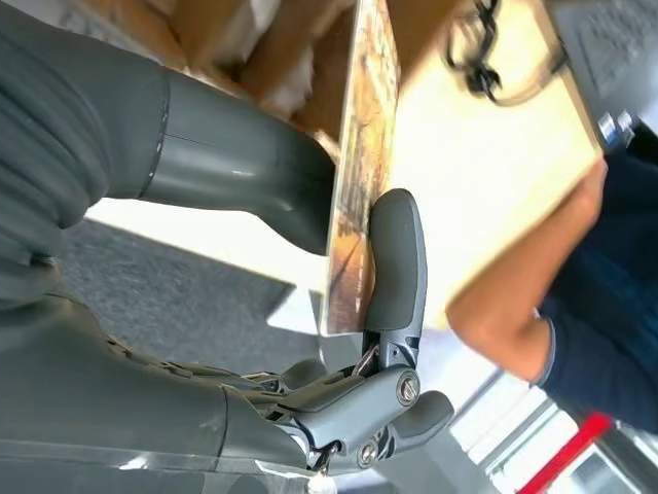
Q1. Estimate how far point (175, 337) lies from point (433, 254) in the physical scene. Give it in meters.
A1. about 1.085 m

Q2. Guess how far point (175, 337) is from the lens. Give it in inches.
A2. about 53.0 in

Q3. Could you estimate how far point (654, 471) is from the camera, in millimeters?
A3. about 2413 mm

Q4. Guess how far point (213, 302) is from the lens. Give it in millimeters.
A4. about 1327 mm

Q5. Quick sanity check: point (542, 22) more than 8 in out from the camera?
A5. yes

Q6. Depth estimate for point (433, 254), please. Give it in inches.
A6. about 17.8 in

